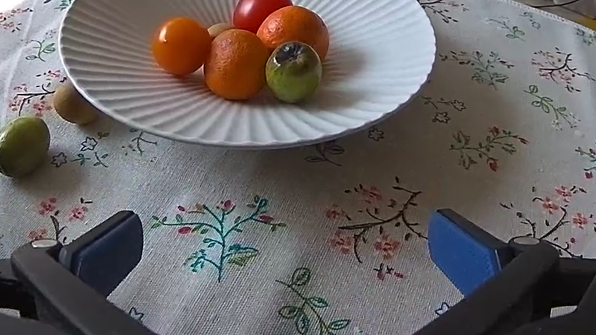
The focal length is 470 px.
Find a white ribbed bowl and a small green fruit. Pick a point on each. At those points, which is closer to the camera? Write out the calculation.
White ribbed bowl: at (381, 57), depth ≈ 26.0 cm
Small green fruit: at (294, 68), depth ≈ 21.7 cm
Depths: 21.7 < 26.0
Answer: small green fruit
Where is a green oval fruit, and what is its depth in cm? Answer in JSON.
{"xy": [21, 145], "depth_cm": 20.5}
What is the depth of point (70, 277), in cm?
7.2
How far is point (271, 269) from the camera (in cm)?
18.4
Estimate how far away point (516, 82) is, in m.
0.298
